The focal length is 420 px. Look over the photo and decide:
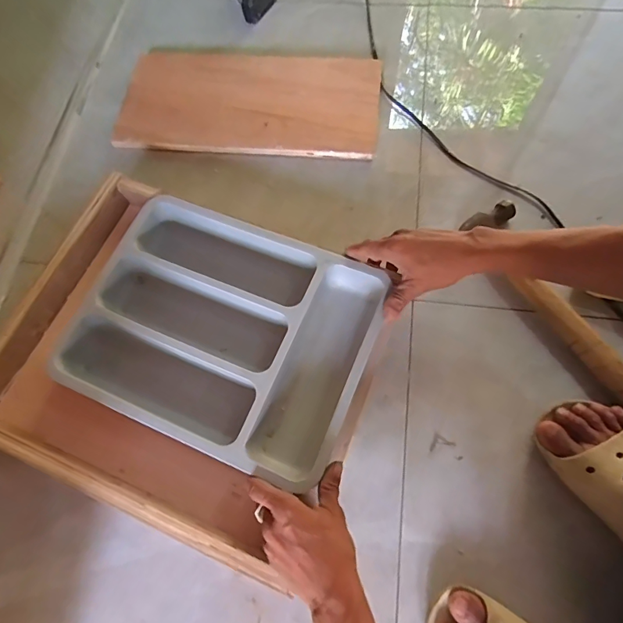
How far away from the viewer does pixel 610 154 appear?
66.5 cm

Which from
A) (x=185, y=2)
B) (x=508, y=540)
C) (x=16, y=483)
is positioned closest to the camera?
(x=508, y=540)

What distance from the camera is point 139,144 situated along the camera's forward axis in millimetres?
699

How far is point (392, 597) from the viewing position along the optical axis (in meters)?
0.463

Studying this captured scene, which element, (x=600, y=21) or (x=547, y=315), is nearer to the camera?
(x=547, y=315)

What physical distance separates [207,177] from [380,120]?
0.980 feet

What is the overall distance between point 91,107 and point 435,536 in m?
0.860

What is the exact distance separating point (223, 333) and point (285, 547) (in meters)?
0.275

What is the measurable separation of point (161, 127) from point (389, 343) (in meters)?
0.515

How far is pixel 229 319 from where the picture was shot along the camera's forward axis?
0.570m

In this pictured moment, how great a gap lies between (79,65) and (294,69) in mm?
399

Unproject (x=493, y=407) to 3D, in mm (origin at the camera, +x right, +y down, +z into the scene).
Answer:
(229, 121, 534)

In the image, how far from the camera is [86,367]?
548mm

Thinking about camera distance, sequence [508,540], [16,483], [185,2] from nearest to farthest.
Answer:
[508,540] → [16,483] → [185,2]

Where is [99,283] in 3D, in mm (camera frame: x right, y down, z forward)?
(-278, -36, 553)

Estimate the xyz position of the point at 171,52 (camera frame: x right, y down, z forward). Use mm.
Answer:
(-253, -467, 763)

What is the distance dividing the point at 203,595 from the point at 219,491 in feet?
0.357

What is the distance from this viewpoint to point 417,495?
19.58 inches

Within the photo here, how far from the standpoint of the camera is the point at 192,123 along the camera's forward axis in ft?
2.321

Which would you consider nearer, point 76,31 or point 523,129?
point 523,129

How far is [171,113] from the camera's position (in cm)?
71.5

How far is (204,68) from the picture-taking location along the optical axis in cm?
74.6
